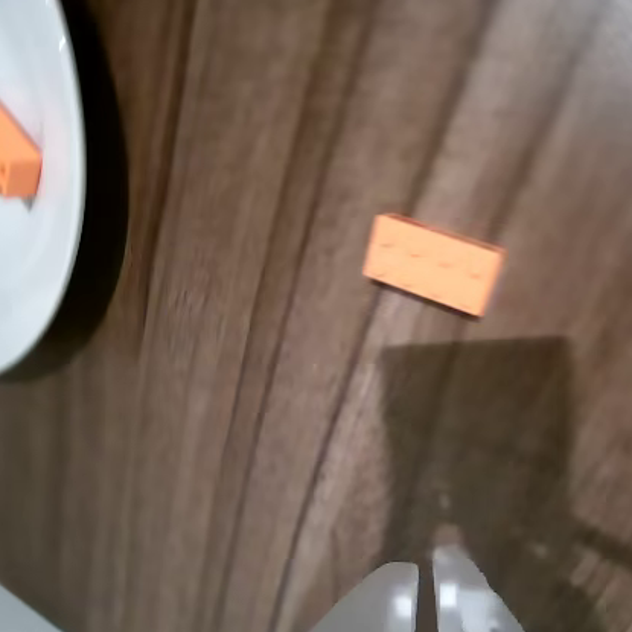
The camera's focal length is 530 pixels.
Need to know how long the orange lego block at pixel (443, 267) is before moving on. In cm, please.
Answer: Maybe 3.5 centimetres.
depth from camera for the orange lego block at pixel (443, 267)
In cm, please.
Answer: 13.7 centimetres, roughly.
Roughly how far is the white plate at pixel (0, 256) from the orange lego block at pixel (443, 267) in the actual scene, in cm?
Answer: About 18.0 centimetres apart.
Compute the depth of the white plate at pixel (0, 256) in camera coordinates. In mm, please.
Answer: About 209 millimetres.
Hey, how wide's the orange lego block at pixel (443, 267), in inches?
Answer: 0.7 inches wide.
